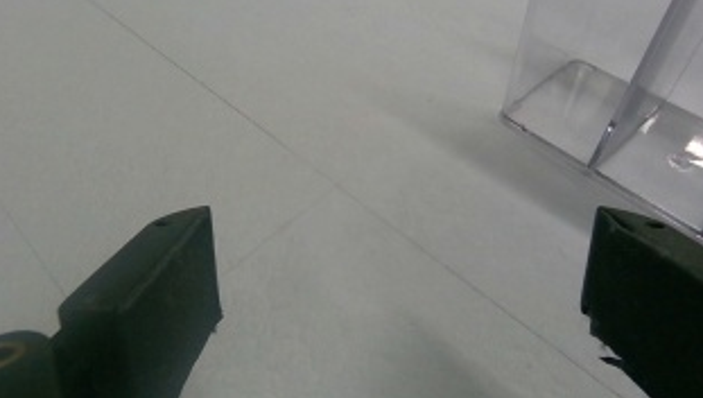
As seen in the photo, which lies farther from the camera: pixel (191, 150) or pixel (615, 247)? pixel (191, 150)
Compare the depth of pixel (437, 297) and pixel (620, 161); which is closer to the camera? pixel (437, 297)
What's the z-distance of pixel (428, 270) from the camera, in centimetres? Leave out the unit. 16.0
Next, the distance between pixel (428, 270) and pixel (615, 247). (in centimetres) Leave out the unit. 7.7
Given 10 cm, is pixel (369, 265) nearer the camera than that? no
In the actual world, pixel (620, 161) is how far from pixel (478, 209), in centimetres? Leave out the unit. 6.1
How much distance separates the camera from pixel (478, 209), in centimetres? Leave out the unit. 17.4
